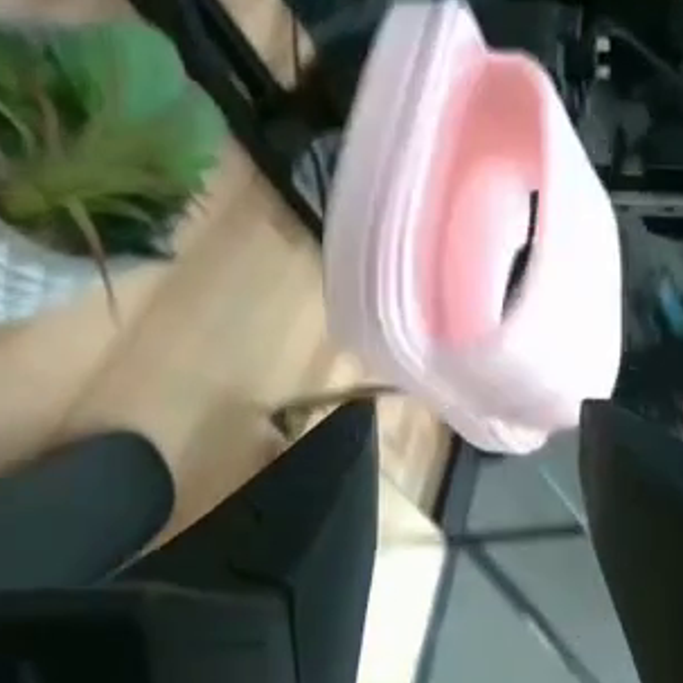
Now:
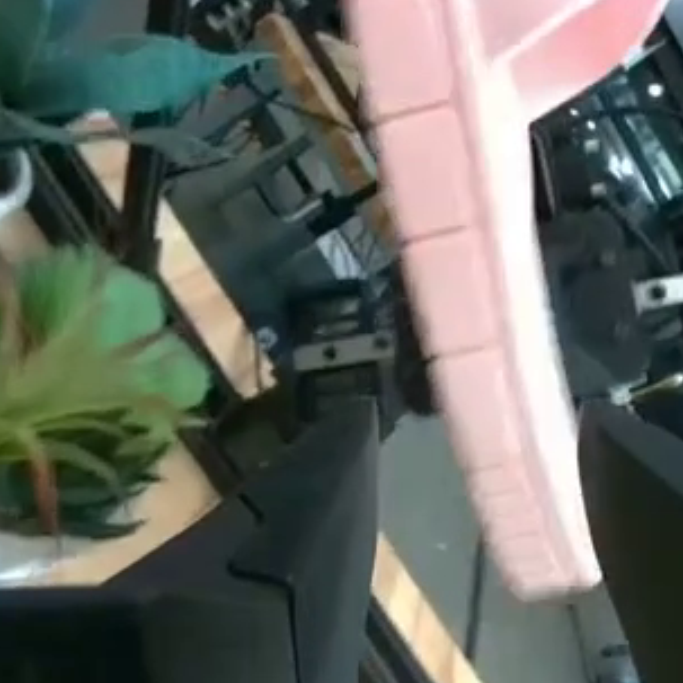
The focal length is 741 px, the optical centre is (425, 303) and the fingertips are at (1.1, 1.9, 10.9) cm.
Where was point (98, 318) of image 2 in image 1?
[124, 91]
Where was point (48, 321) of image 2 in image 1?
[86, 107]
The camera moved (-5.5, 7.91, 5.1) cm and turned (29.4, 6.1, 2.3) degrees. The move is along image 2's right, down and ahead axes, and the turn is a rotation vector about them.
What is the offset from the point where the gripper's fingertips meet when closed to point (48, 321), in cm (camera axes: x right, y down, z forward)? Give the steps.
Match in image 1: (86, 107)
Lens distortion: small
With the camera's turn undone = (86, 107) rotated by (-29.4, -6.1, -2.3) degrees = (-17, 513)
Disparity in y = 513 - 321 = 192 px
Pixels from centre = 513 - 303 = 210 px
Depth = (focal length * move down - pixels from centre * move ahead) / disparity = (741 * 7.91 - 210 * 5.1) / 192 = (5861.31 - 1071) / 192 = 4790.31 / 192 = 24.9 cm
Right of the camera = (x - centre x) * depth / focal length = (48 - 425) * 24.9 / 741 = -12.7 cm
Down from the camera = (y - centre y) * depth / focal length = (321 - 303) * 24.9 / 741 = 0.6 cm
From the fingertips = (right, down, depth) - fingertips = (-12.7, 0.6, 24.9) - (1.1, 1.9, 10.9) = (-13.8, -1.3, 14.0) cm
Between the fingers? no
